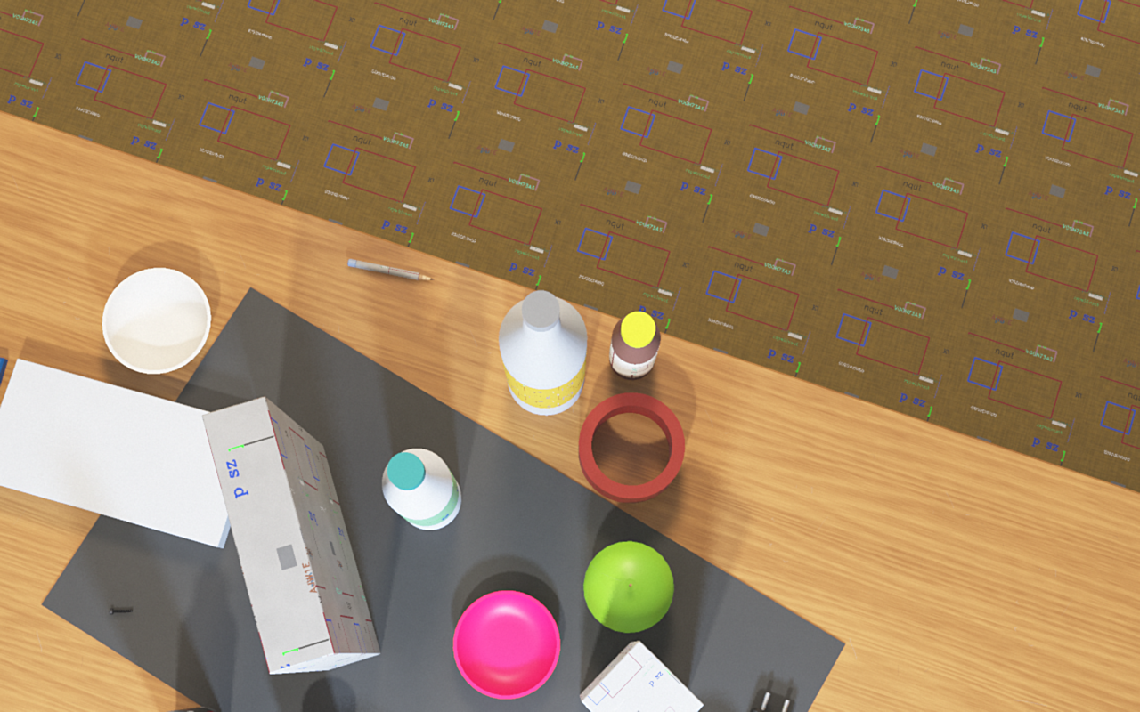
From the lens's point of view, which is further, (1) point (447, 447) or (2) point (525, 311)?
(1) point (447, 447)

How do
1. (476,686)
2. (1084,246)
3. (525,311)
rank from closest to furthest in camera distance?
1. (525,311)
2. (476,686)
3. (1084,246)

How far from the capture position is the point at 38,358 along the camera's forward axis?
1514 millimetres

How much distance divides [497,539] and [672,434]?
7.74 inches

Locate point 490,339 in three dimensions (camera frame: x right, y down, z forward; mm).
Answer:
(-78, -16, 1518)

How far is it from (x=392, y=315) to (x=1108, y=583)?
735mm

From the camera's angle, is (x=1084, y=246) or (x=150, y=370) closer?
(x=150, y=370)

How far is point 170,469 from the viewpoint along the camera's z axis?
4.811 feet

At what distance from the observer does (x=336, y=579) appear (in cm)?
130.2

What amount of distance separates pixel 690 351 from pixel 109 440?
56.3 cm

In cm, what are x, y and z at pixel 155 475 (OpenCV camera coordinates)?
(-39.2, 11.3, 146.5)

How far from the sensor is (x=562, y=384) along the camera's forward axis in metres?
1.358

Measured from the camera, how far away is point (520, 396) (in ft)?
4.728

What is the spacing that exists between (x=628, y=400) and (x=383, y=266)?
280 millimetres

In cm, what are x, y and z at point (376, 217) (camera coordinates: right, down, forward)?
(-30.6, -21.9, 244.6)

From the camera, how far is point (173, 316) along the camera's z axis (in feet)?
4.979

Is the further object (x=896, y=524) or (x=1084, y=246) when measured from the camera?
(x=1084, y=246)

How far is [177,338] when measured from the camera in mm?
1513

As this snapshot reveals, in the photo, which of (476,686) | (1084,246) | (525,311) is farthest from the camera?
(1084,246)

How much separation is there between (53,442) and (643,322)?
574mm

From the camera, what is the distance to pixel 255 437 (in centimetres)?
120.2

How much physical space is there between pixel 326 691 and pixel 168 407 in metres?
0.309

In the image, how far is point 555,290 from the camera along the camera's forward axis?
2.424 meters
